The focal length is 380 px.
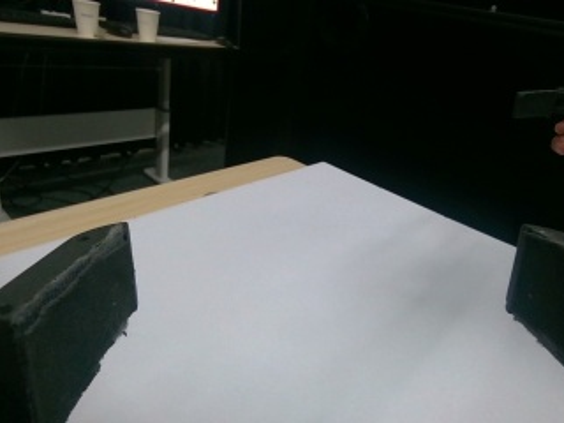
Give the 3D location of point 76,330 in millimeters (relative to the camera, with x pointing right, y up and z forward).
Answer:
(-38, -22, 72)

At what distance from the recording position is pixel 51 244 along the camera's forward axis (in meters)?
0.406

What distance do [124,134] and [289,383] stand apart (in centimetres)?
180.7

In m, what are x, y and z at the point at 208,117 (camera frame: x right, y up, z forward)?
(-0.493, 0.636, 2.592)

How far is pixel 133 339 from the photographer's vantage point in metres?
0.317

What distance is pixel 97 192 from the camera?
188.1 cm

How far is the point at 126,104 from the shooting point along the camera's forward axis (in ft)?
6.973

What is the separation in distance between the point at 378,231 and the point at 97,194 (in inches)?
65.85

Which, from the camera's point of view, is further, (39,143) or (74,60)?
(74,60)

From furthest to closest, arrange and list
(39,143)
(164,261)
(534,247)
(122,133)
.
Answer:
(122,133)
(39,143)
(164,261)
(534,247)

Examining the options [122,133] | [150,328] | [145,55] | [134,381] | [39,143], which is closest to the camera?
[134,381]

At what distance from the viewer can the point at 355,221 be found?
56.0 cm

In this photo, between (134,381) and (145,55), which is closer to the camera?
(134,381)

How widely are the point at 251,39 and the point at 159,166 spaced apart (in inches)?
32.44

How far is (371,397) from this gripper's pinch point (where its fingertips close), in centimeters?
24.6

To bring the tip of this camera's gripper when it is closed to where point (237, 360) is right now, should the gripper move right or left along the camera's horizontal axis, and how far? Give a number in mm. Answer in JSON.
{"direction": "left", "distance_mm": 48}

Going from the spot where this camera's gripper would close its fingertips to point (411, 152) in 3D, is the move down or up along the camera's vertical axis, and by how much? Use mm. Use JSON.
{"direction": "up", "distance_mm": 186}

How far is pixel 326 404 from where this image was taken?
293 millimetres

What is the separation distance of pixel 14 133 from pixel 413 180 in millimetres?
1533

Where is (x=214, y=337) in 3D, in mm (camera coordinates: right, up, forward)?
(-59, -110, 333)

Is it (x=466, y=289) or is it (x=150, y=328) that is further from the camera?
(x=466, y=289)

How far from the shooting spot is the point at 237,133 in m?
1.786

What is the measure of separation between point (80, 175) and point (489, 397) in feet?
6.911

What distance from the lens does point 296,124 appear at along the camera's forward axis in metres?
1.500

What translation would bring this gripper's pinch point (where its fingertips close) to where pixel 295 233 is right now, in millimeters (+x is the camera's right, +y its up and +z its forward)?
(6, -21, 388)

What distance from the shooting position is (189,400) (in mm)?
278

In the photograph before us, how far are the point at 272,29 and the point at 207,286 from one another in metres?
1.361
